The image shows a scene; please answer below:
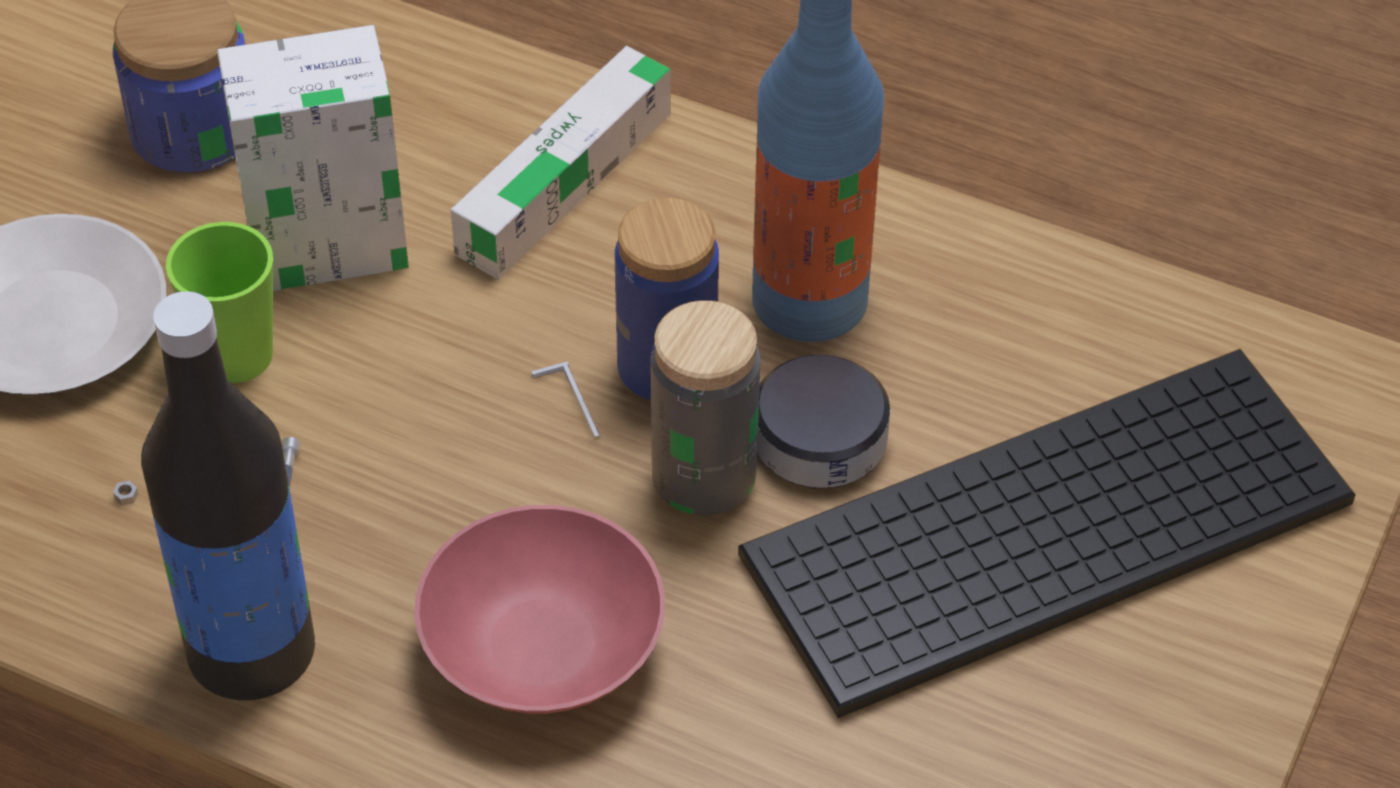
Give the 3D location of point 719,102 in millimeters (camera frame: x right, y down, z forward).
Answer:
(20, -301, 2970)

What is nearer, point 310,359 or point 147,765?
point 310,359

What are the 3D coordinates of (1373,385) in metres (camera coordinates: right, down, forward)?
(0.429, -0.005, 1.832)

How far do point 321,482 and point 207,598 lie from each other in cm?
19.3

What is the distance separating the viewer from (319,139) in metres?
1.781

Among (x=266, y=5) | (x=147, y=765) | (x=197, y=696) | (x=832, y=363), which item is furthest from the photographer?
(x=147, y=765)

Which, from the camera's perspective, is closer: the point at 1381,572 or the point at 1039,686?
the point at 1039,686

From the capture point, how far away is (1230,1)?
3071mm

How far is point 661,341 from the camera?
5.491 feet

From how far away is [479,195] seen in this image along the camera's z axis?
187.0 cm

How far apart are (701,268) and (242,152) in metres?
0.295

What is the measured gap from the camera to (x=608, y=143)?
6.304 ft

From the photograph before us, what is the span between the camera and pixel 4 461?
178.7cm

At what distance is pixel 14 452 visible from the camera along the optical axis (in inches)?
70.53

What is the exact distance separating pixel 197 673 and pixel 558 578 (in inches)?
8.65

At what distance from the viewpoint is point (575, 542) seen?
1.720 meters

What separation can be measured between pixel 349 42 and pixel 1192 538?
1.978 ft
